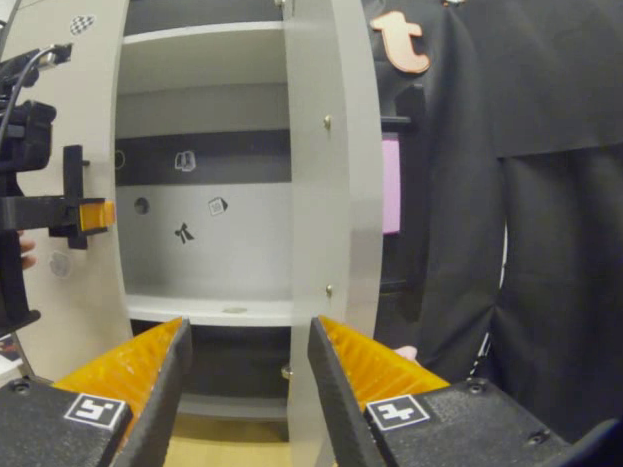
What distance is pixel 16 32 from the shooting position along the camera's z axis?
5.89 inches

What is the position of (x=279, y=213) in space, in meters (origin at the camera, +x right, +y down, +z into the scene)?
(-0.043, -0.030, 0.427)

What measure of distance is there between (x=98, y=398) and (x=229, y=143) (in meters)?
0.389

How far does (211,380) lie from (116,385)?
1.059 feet

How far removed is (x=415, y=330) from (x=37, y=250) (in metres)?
0.659

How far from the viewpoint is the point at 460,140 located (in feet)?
1.763

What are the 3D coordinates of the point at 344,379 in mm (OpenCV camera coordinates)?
(13, 54, 95)

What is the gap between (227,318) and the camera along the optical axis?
28.4 cm

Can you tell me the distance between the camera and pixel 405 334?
626mm

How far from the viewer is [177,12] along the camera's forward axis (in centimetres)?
27.7

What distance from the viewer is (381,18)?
0.465 metres

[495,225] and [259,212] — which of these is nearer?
[259,212]

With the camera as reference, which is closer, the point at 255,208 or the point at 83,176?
the point at 83,176

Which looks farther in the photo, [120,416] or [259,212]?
[259,212]

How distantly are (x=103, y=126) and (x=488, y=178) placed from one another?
0.630m

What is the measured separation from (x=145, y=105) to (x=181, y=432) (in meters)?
0.517

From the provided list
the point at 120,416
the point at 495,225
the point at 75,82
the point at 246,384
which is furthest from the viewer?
the point at 495,225

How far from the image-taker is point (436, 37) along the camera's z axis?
488 mm

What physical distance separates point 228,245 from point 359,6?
0.387 meters

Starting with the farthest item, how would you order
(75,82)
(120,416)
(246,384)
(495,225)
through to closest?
(495,225)
(246,384)
(75,82)
(120,416)

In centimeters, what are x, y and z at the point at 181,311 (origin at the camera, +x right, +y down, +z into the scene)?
(-12.1, 8.9, 28.4)

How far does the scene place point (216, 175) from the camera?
0.406 metres

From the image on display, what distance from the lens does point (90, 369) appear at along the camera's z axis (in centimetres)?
8.0
